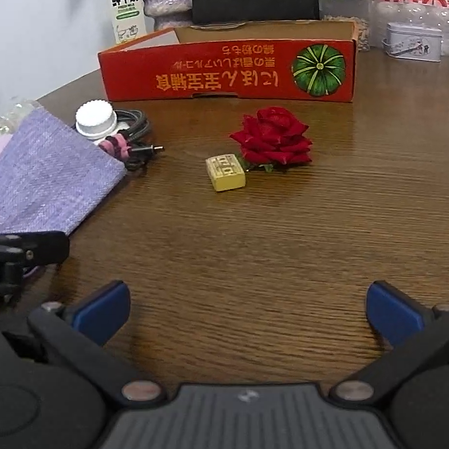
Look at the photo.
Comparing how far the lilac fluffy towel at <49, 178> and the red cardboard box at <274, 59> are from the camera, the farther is the red cardboard box.
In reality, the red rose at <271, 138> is 0.05 m wide.
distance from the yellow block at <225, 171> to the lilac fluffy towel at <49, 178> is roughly 0.13 m
